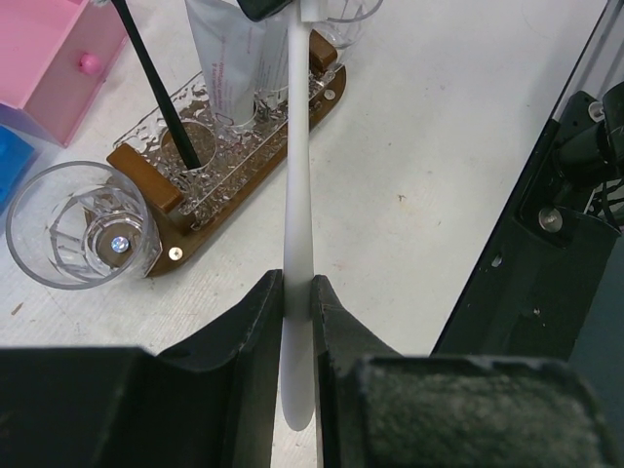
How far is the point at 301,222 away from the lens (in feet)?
0.45

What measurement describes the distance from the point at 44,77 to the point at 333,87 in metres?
0.25

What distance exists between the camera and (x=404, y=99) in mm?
433

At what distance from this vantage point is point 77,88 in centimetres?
34.5

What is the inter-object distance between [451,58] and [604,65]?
0.22 meters

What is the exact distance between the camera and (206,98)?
0.30 metres

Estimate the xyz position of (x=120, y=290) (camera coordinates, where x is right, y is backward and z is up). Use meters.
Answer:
(-0.172, -0.346, -0.047)

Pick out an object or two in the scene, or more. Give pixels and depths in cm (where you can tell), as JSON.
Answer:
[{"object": "textured clear cup", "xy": [219, 136]}, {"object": "white toothbrush handle", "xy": [298, 175], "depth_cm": 13.7}, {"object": "toothpaste tube", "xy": [228, 68], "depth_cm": 23.6}, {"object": "wooden tray", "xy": [185, 239], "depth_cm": 33.5}]

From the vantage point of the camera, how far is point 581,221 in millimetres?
439

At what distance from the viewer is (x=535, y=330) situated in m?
0.41

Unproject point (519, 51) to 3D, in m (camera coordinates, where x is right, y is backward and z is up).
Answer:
(0.263, -0.476, 0.235)

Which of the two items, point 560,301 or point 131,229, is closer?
point 131,229

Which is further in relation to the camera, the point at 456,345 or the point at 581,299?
the point at 581,299

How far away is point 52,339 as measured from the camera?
32.9 cm

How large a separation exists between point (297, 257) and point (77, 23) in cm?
31.7

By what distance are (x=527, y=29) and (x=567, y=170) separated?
198 mm

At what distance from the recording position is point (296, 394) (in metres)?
0.14

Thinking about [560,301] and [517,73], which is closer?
[560,301]
